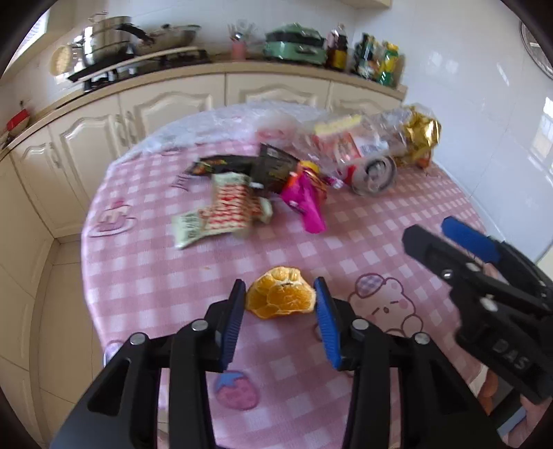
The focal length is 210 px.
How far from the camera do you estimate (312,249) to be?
159 mm

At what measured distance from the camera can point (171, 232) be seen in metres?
0.155

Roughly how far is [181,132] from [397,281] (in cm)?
34.2

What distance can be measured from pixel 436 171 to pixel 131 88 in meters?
0.928

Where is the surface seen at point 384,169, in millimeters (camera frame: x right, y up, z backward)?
(109, 63, -194)

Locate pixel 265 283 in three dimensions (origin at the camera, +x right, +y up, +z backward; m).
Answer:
(-0.008, -0.030, -0.123)

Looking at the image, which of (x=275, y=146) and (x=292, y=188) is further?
(x=275, y=146)

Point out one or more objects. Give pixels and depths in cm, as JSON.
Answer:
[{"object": "red-and-white patterned wrapper", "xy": [231, 207], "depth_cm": 15.9}, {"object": "black wrapper", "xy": [241, 164], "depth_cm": 20.7}, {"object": "orange peel", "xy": [282, 296], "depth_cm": 12.0}, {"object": "pink checked tablecloth", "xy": [145, 269], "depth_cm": 12.9}]

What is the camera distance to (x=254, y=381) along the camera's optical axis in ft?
0.306

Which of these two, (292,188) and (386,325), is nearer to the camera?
(386,325)

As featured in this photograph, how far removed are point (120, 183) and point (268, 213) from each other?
18.1 cm

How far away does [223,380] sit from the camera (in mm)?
91

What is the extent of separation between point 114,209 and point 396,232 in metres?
0.280

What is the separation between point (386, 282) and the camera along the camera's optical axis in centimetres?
14.4

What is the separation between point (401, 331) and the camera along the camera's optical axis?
11.7 cm

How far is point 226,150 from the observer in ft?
0.827

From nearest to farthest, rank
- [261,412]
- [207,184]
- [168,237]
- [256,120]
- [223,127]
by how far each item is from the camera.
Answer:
[261,412], [168,237], [207,184], [256,120], [223,127]

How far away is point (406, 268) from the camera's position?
0.507 feet
